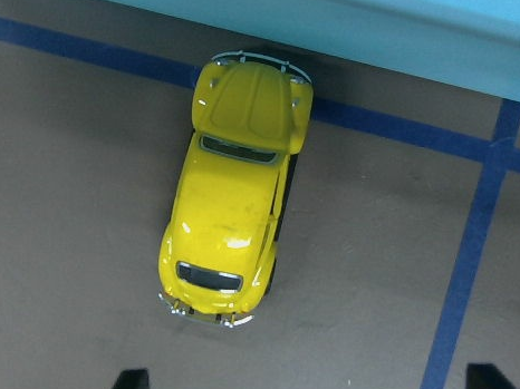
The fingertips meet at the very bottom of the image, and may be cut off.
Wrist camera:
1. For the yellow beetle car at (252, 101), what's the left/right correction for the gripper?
Left 0.017 meters
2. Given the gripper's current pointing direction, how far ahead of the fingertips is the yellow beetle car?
~0.051 meters
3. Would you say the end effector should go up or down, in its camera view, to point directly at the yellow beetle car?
Up
